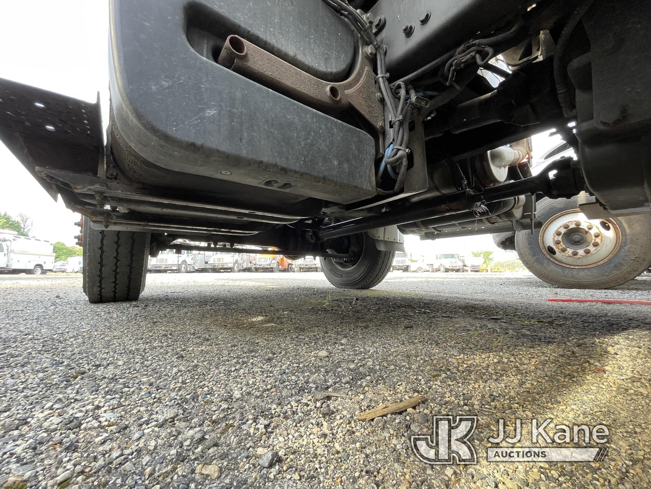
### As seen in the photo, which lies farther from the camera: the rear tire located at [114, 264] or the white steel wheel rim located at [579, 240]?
white steel wheel rim

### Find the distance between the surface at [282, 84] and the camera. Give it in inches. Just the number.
32.3

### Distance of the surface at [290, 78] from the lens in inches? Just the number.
32.7

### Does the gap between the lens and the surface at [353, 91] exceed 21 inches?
yes

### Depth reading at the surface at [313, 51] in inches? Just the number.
34.3

